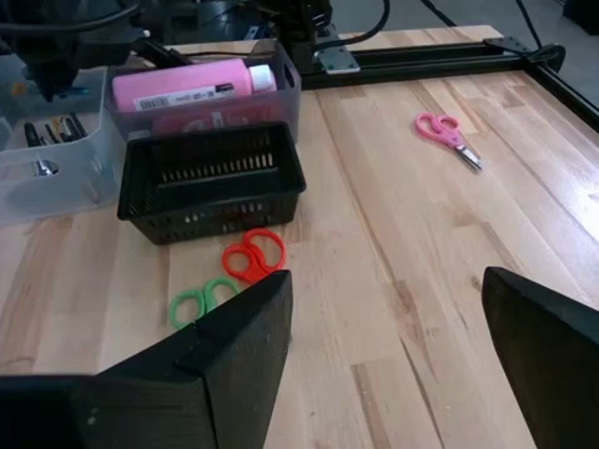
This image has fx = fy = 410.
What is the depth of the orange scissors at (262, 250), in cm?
35.9
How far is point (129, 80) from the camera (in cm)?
41.6
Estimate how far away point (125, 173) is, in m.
0.362
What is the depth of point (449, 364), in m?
0.305
